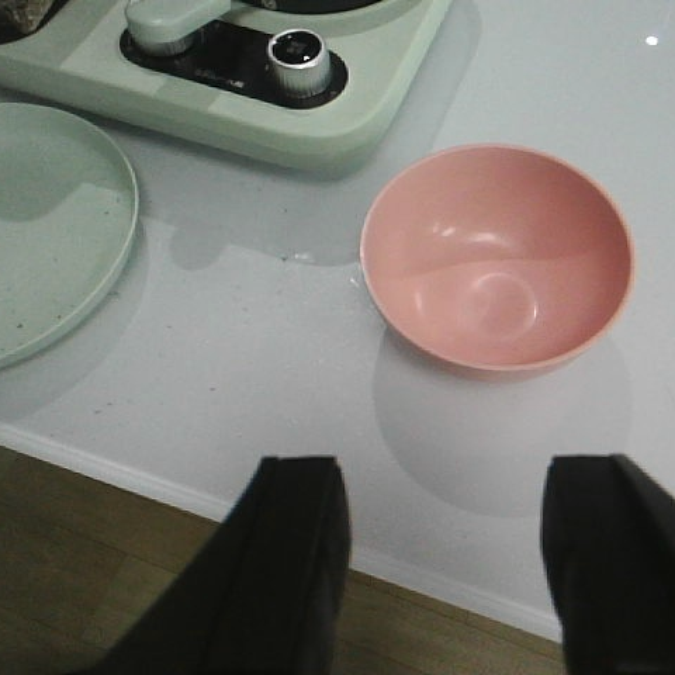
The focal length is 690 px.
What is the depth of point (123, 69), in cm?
38.9
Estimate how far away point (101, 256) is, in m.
0.393
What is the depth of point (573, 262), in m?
0.380
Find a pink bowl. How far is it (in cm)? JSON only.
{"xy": [497, 252], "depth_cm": 39.4}
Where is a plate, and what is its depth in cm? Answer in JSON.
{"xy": [59, 183], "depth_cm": 41.7}
